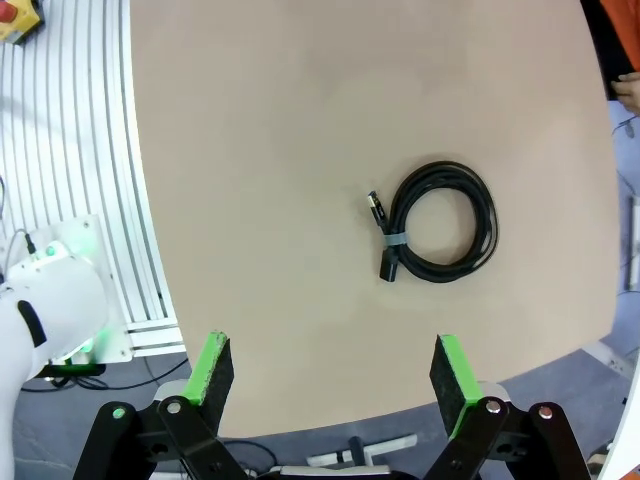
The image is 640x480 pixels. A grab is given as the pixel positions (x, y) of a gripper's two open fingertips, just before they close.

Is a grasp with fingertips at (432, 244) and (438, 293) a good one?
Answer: Yes

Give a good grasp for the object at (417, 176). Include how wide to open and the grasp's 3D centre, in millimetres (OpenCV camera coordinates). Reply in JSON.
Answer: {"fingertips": [[441, 198], [452, 152]], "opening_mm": 51, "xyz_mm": [131, -76, 362]}

